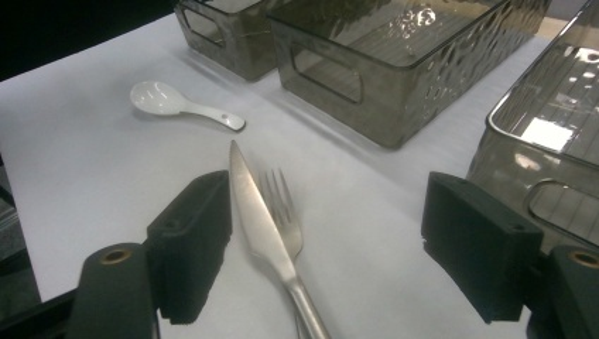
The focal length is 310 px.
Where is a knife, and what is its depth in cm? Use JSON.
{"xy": [267, 246], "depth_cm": 19.0}
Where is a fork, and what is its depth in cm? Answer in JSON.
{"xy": [273, 187], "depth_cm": 24.2}
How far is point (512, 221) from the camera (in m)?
0.070
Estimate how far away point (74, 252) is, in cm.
22.4
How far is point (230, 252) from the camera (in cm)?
21.0
